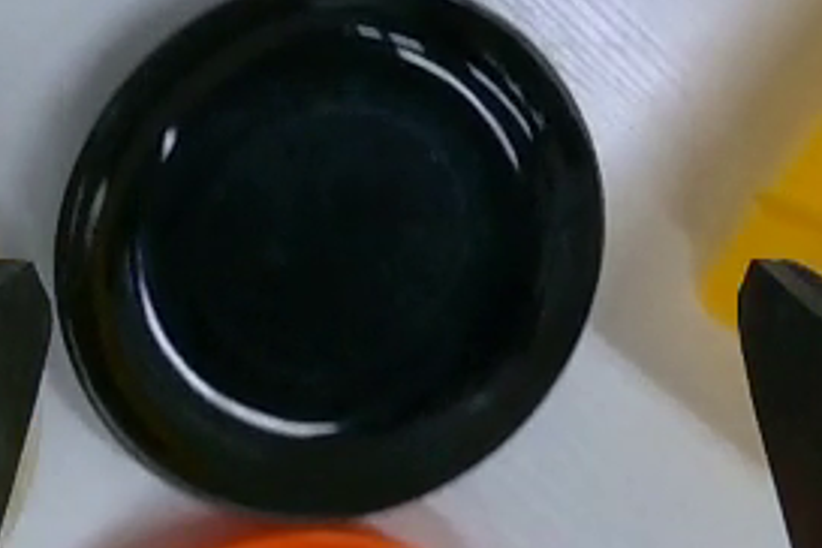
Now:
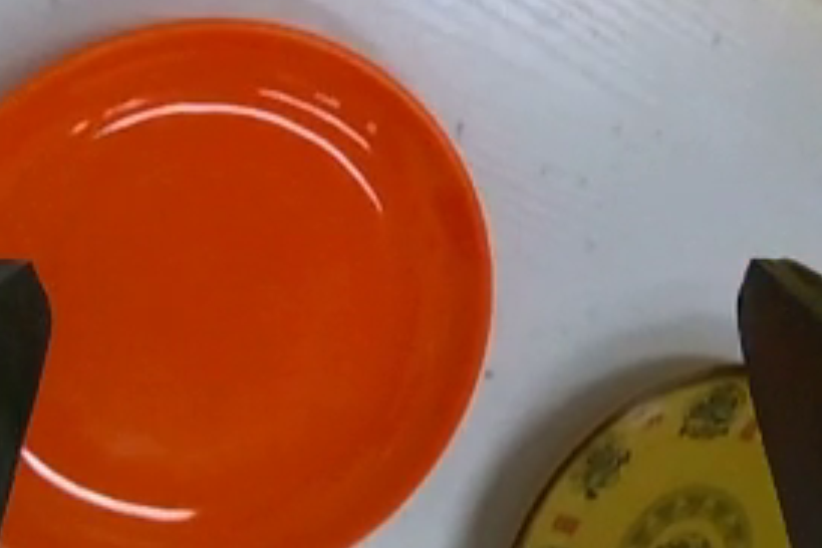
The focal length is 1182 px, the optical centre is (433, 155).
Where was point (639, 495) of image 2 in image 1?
out of view
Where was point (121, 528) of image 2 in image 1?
out of view
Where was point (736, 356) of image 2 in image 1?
out of view
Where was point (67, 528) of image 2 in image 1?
out of view
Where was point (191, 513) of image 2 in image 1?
out of view
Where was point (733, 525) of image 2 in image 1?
out of view
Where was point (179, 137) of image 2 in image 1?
out of view
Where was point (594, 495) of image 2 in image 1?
out of view
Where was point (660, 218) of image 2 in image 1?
out of view
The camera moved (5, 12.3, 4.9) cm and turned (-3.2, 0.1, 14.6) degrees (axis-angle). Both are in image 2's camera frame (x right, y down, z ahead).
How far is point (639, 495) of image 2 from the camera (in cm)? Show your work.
Same point in image 1: out of view, so can't triangulate
Estimated depth ≈ 36.9 cm
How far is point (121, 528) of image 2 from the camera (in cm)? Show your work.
Same point in image 1: out of view, so can't triangulate
Estimated depth ≈ 30.2 cm
